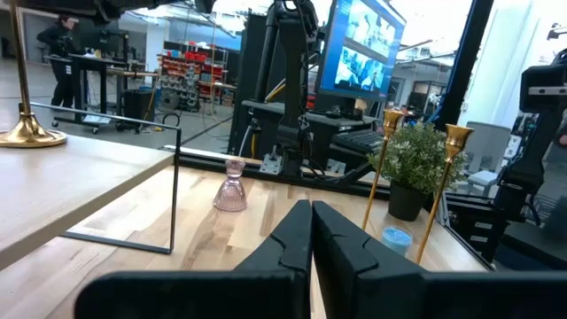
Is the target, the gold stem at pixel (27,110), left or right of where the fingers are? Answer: Left
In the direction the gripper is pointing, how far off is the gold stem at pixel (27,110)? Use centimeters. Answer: 22.6 cm
